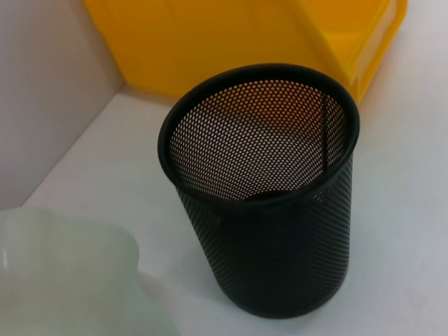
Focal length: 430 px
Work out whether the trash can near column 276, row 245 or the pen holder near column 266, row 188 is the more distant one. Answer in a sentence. Of the two, the trash can near column 276, row 245 and the pen holder near column 266, row 188, the farther is the pen holder.
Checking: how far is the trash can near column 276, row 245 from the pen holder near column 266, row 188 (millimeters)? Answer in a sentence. The trash can near column 276, row 245 and the pen holder near column 266, row 188 sit about 94 mm from each other.
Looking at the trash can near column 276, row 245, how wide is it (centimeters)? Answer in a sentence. Width-wise, the trash can near column 276, row 245 comes in at 7.7 cm.
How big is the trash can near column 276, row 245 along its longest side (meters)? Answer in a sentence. In real life, the trash can near column 276, row 245 is about 0.127 m long.
